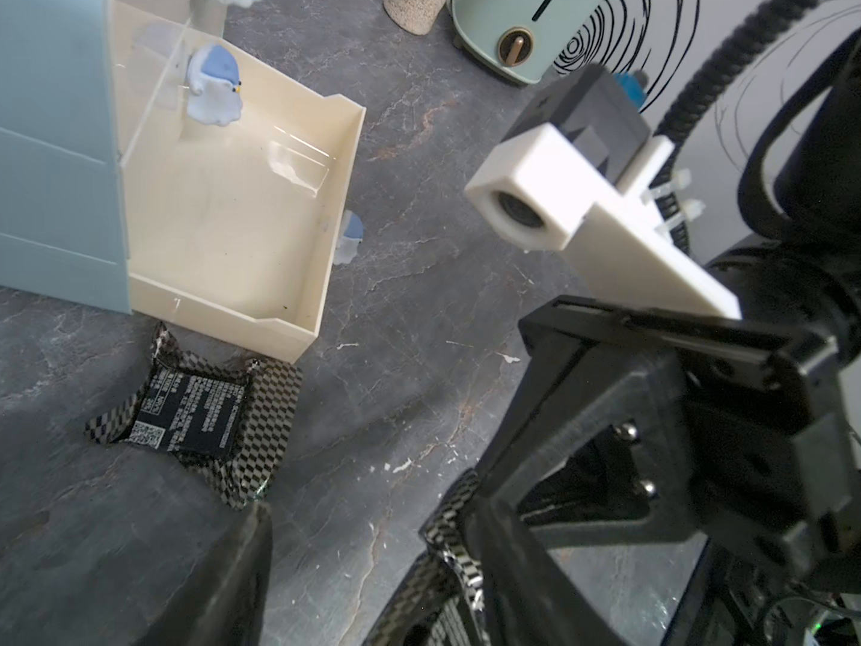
Depth-wise, along the approach, the pulled-out cream drawer at 344,187 lies in front of the fingers by 17.9 centimetres.
In the photo, the pulled-out cream drawer at 344,187 is found to the left of the gripper.
From the hand camera's perspective, the pulled-out cream drawer at 344,187 is offset from the gripper centerline by 2.9 centimetres up.
